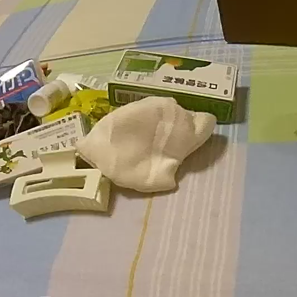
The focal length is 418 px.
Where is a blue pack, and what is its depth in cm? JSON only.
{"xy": [7, 91], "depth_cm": 42.7}
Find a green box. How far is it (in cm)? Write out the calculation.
Pixel: (177, 84)
Endpoints: (112, 75), (236, 95)
Apparent size = √((236 − 112)² + (95 − 75)²) = 126 px
Physical size ≈ 11.6 cm
Distance = focal length × physical size ÷ apparent size = 418 × 11.6 ÷ 126 = 38.5 cm
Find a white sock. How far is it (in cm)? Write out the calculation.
Pixel: (149, 142)
Endpoints: (113, 184), (173, 99)
Apparent size = √((173 − 113)² + (184 − 99)²) = 104 px
Physical size ≈ 8.5 cm
Distance = focal length × physical size ÷ apparent size = 418 × 8.5 ÷ 104 = 34.2 cm
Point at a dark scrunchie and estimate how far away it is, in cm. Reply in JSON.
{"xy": [7, 124], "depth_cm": 41.1}
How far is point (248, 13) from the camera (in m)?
0.419
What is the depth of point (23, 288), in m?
0.319
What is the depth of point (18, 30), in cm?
60.1
